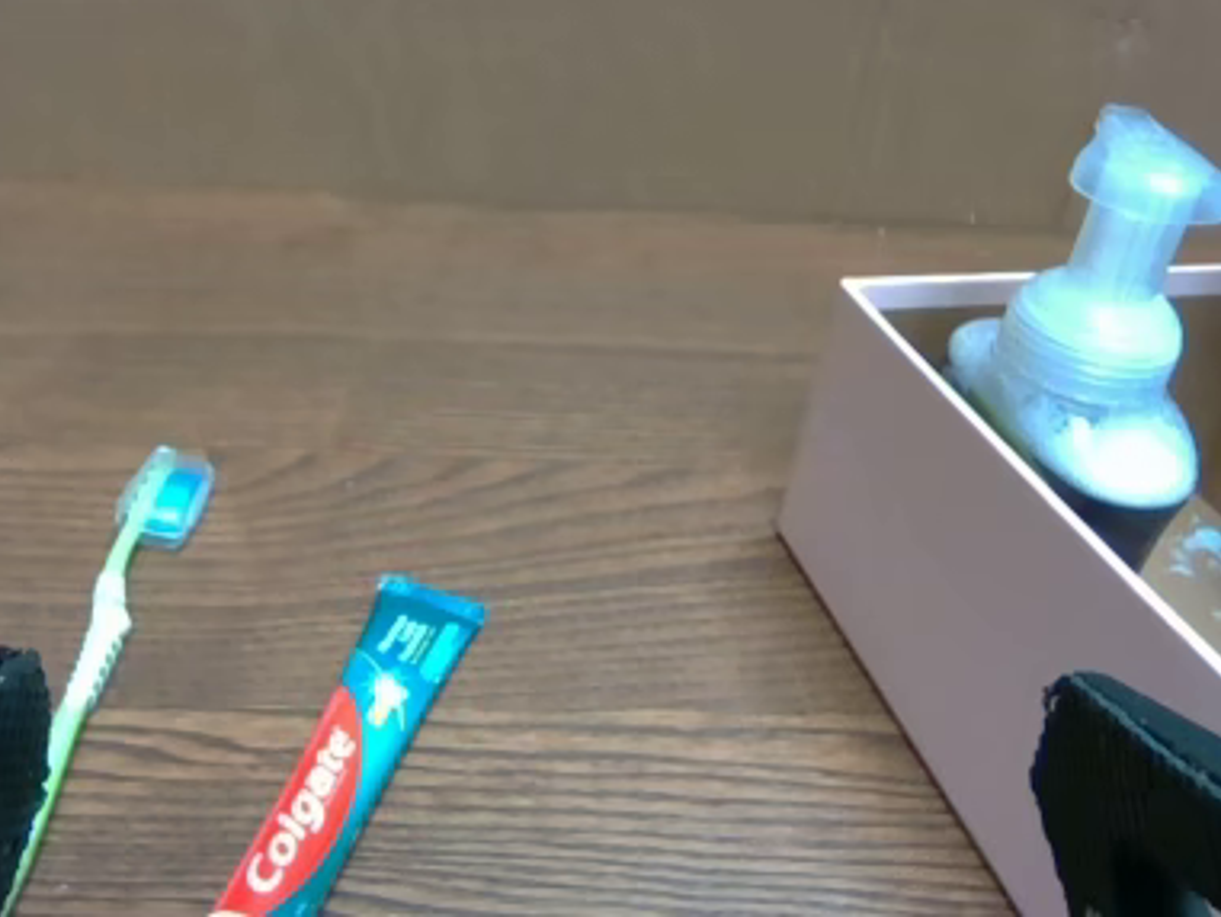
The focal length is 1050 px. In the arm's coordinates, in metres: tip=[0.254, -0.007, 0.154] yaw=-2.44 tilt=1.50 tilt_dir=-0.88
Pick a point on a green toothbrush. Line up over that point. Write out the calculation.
Green toothbrush: pixel (168, 488)
Where the gripper would land: below the image
Offset right in the image ≈ -0.112 m
Offset up in the image ≈ 0.219 m
Image right, in the arm's axes = (cos(yaw), sin(yaw)) = (cos(-2.44), sin(-2.44)) = (-0.764, -0.645)
Image up, in the arm's axes = (-sin(yaw), cos(yaw)) = (0.645, -0.764)
Move = offset right * image right + offset up * image up = -0.112 * (-0.764, -0.645) + 0.219 * (0.645, -0.764) = (0.227, -0.095) m
Goal = tip + move = (0.254, -0.007) + (0.227, -0.095) = (0.481, -0.102) m
Distance to move = sqrt(0.227^2 + (-0.095)^2) = 0.246 m
Lined up before moving (within 0.02 m)? 0.246 >= 0.02, so no
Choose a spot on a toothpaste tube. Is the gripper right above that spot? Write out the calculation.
Toothpaste tube: pixel (424, 623)
Where the gripper would land: below the image
Offset right in the image ≈ -0.018 m
Offset up in the image ≈ 0.165 m
Image right, in the arm's axes = (cos(yaw), sin(yaw)) = (cos(-2.44), sin(-2.44)) = (-0.764, -0.645)
Image up, in the arm's axes = (-sin(yaw), cos(yaw)) = (0.645, -0.764)
Move = offset right * image right + offset up * image up = -0.018 * (-0.764, -0.645) + 0.165 * (0.645, -0.764) = (0.120, -0.114) m
Goal = tip + move = (0.254, -0.007) + (0.120, -0.114) = (0.374, -0.121) m
Distance to move = sqrt(0.120^2 + (-0.114)^2) = 0.166 m
Lined up (within 0.02 m)? 0.166 >= 0.02, so no
